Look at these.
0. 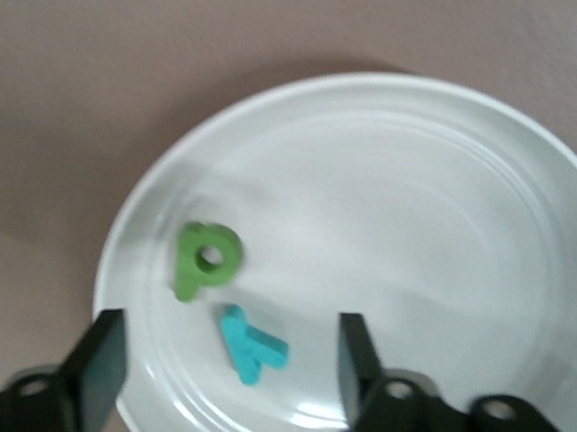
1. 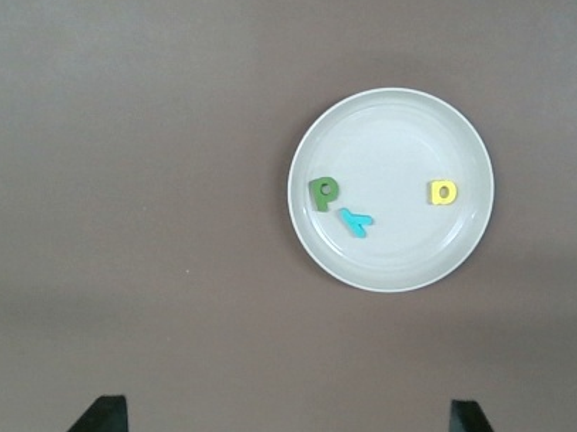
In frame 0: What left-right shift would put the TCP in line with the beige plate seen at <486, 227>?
Right: 9.4 cm.
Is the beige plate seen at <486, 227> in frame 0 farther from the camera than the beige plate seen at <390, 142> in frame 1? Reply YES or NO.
NO.
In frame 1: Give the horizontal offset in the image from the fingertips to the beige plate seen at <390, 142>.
Right: 7.4 cm.
